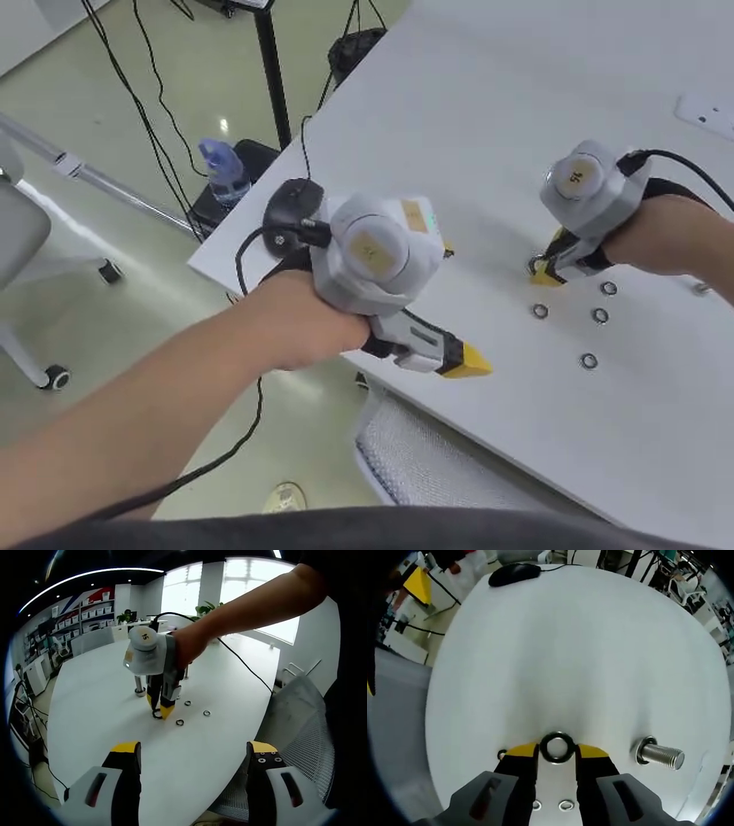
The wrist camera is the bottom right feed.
Question: Which of the spot at column 603, row 589 and the spot at column 547, row 792 is at the greater distance from the camera? Return JSON.
Answer: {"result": "spot at column 603, row 589"}

Question: please estimate depth for the washer at column 543, row 747
(in mm) No need to be exact. Return JSON.
Answer: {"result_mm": 121}

Question: Roughly how far is the spot at column 535, row 760 from the washer at column 543, row 747 in the actual scene (mm)? No need to be exact. Return JSON.
Answer: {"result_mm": 46}

Question: The spot at column 555, row 786 closer than 60 millimeters to the lens? Return JSON.
Answer: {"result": false}

Question: 200 millimeters — is the spot at column 622, row 768 closer than that to the camera? Return JSON.
Answer: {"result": true}

Question: Tell me which of the spot at column 535, row 760 and the spot at column 474, row 718 sits nearer to the lens. Return JSON.
Answer: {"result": "spot at column 535, row 760"}

Question: Let me check the distance from the spot at column 547, row 792 to the spot at column 603, row 589. (in mm) No need to be exact. Return JSON.
Answer: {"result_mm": 325}

